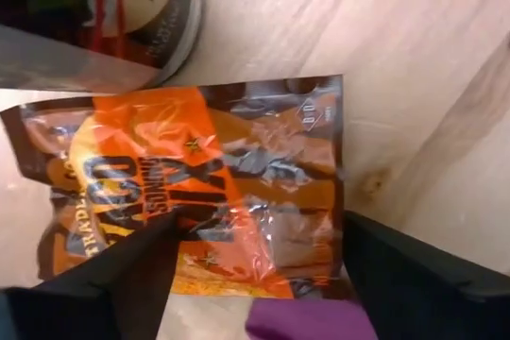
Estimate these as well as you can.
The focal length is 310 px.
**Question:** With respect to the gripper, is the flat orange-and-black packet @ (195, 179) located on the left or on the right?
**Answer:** left

